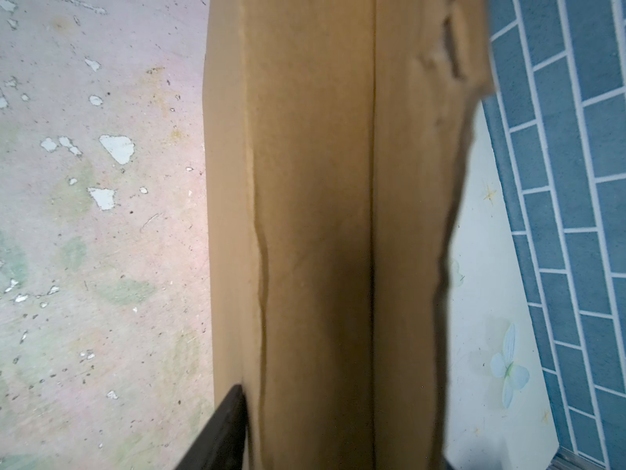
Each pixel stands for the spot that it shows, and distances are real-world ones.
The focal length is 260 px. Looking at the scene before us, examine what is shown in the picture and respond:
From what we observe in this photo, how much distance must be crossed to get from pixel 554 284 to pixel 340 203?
539 millimetres

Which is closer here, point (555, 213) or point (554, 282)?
point (555, 213)

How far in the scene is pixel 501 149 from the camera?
43.7cm

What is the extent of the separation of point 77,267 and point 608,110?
21.95 inches

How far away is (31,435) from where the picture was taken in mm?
158

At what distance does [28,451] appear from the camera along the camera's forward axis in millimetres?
156

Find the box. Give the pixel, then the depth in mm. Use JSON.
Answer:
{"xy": [311, 203], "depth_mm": 63}

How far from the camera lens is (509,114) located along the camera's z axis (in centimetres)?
41.5

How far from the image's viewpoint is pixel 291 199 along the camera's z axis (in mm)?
62

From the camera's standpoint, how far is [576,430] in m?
0.475

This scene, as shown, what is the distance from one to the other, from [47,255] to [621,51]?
0.571 m

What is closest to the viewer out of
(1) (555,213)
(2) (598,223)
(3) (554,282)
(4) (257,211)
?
(4) (257,211)

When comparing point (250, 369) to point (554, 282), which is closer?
point (250, 369)

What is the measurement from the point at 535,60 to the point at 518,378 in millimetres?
439

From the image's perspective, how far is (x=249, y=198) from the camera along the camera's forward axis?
6.0 centimetres

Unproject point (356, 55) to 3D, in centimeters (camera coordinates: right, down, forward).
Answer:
(1.0, -4.0, 6.6)

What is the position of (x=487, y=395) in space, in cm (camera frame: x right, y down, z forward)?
(25.2, 21.9, 38.1)

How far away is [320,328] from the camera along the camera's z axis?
2.59 inches
